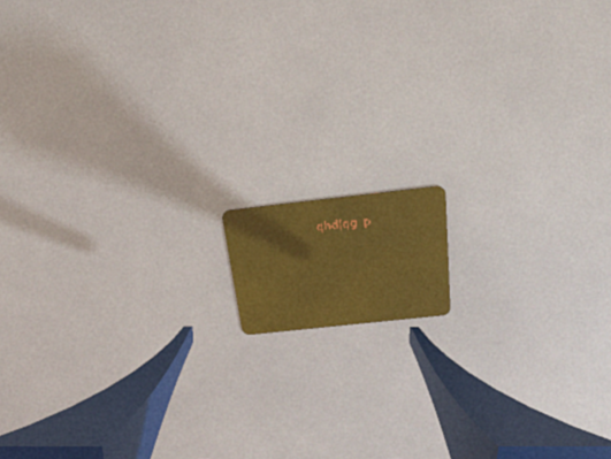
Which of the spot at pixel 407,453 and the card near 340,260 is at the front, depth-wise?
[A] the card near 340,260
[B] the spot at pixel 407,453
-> A
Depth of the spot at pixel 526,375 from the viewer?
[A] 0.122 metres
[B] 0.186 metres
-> B
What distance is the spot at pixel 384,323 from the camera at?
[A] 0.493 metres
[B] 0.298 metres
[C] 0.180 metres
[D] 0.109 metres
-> C
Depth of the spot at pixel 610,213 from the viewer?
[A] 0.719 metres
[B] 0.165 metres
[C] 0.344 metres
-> B
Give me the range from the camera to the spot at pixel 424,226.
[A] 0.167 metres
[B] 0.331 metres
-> A
